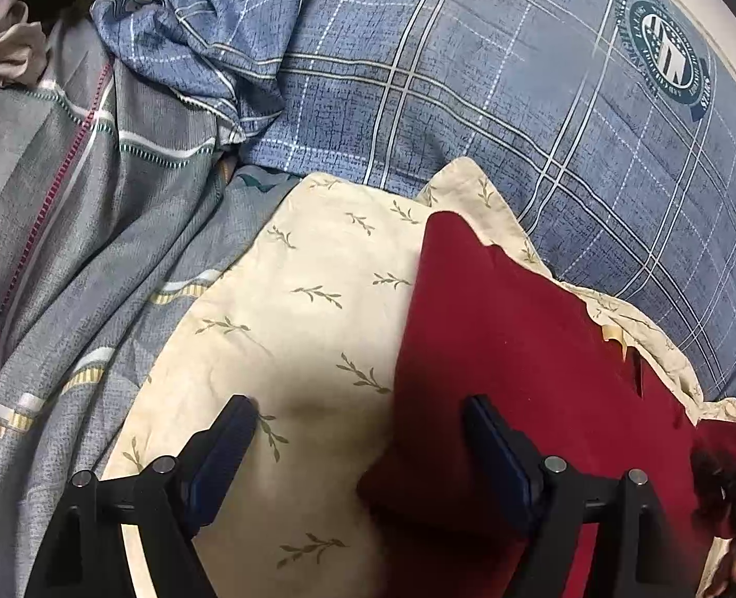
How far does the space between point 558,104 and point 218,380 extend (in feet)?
1.01

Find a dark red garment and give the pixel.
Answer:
[521,348]

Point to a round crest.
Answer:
(669, 59)

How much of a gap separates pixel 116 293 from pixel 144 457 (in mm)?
84

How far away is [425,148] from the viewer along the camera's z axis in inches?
9.27

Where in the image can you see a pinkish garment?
(2,46)

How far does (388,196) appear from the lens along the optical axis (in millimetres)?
242

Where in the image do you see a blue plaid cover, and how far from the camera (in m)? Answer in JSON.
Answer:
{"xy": [479, 88], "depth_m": 0.204}

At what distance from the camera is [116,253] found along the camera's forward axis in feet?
0.47

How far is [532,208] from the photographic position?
0.24m

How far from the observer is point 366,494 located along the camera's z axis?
10.3cm

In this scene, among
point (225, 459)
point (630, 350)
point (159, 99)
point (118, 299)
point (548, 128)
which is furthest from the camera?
point (630, 350)

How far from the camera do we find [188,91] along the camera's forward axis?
18.5 centimetres

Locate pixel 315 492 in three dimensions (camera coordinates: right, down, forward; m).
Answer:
(-0.019, 0.070, 0.100)

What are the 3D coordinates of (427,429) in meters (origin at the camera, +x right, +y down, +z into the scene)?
(0.021, 0.046, 0.106)

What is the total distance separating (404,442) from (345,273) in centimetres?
9.9

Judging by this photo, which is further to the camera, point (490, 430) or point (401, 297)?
point (401, 297)

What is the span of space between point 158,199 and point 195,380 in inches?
5.57

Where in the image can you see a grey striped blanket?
(64, 223)

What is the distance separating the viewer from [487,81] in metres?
0.20

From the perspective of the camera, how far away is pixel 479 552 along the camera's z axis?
0.264 ft

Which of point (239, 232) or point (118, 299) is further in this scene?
point (239, 232)
